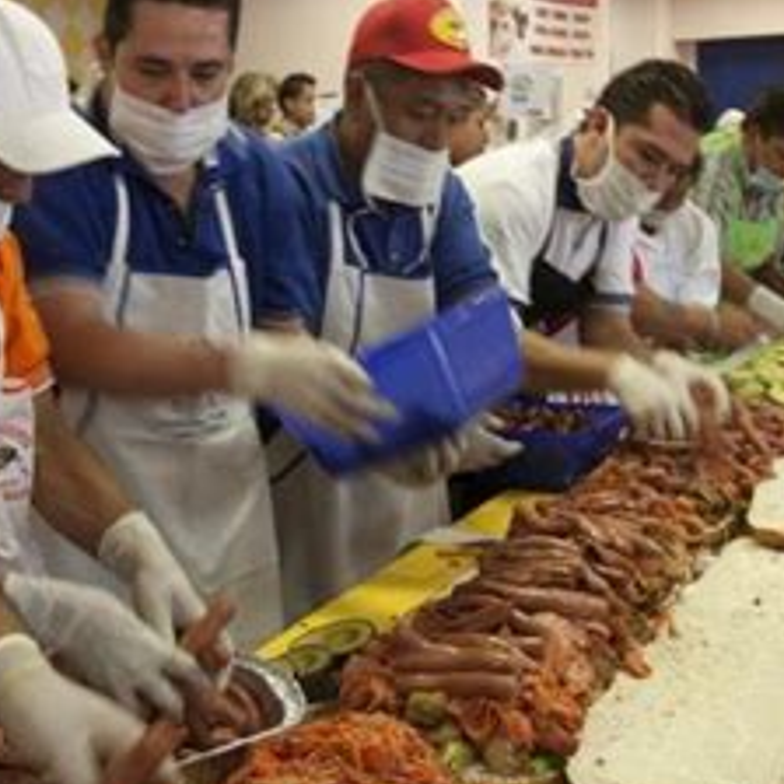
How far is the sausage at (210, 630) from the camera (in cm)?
171.2
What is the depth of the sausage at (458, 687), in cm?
210.1
